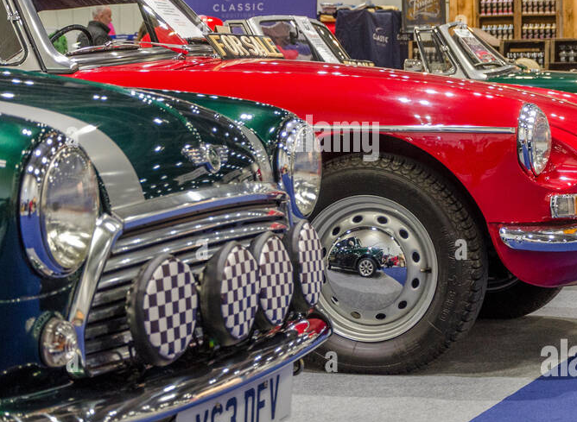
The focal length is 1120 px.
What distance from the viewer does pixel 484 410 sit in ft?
12.7

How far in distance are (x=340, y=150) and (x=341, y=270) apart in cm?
47

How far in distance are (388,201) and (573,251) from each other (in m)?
0.72

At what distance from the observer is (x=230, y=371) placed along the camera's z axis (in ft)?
8.47

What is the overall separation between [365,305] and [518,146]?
0.86 m

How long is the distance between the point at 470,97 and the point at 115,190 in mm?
2143

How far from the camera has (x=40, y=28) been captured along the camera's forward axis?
456cm

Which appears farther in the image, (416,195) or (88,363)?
(416,195)

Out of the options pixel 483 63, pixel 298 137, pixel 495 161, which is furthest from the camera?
pixel 483 63

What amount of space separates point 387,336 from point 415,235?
420 millimetres

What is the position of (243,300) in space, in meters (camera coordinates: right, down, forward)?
(-0.11, 0.21, 2.64)

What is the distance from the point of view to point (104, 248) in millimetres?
2360

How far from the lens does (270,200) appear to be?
289 cm

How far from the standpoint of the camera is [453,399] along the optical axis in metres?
4.00

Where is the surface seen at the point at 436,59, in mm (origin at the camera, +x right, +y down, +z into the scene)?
(1079, -1107, 8060)

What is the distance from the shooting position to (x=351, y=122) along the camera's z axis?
4.31m

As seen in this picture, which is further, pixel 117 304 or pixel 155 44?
pixel 155 44

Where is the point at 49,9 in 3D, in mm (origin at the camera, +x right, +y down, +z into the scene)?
(-1005, -848, 4716)

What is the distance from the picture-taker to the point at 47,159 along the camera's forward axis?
2291 millimetres

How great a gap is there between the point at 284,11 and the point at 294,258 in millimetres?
14052

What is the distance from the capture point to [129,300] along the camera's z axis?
238cm

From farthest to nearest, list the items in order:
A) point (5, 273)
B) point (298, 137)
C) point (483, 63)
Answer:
point (483, 63)
point (298, 137)
point (5, 273)

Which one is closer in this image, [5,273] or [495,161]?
[5,273]
